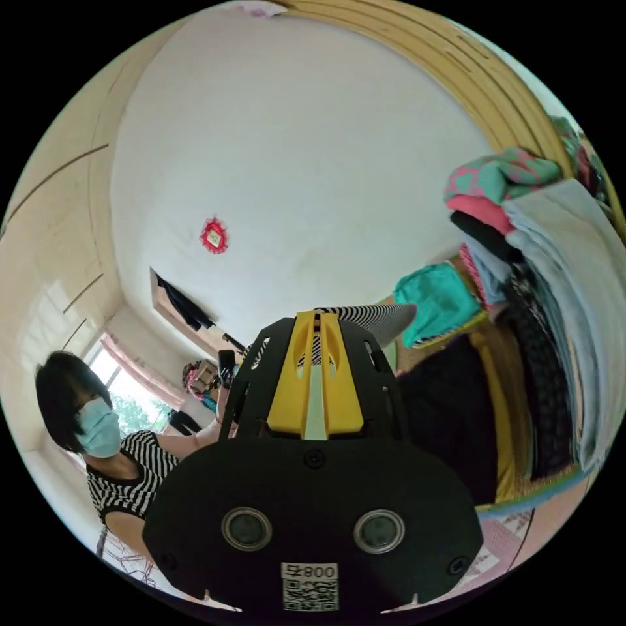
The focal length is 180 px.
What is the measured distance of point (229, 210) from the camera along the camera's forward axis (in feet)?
2.833

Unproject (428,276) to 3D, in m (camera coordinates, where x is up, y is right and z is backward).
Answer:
(0.181, 0.501, -0.687)

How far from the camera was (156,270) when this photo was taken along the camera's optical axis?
4.750 ft

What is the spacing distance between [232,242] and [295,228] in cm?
44.0

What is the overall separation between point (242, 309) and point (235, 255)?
0.536m

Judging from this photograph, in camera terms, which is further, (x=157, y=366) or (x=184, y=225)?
(x=157, y=366)

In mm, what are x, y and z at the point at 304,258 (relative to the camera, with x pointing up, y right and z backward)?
(337, -44, -1005)

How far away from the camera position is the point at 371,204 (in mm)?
694

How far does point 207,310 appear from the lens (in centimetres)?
168.7

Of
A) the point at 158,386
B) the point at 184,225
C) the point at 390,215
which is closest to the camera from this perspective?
the point at 390,215

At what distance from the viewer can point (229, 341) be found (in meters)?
1.969

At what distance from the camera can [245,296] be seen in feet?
4.506

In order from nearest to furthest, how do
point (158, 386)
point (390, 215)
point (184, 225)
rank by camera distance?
1. point (390, 215)
2. point (184, 225)
3. point (158, 386)

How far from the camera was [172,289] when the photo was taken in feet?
5.209

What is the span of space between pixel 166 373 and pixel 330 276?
11.449ft

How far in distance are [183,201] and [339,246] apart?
1030 millimetres

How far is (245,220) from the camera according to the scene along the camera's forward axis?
0.895 metres

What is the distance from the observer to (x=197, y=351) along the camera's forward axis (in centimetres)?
265.7

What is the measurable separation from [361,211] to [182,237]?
1238 millimetres

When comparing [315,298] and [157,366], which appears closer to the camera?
[315,298]

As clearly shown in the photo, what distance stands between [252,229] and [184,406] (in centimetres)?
342.8

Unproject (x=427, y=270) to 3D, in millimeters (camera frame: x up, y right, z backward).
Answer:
(208, 509, -699)
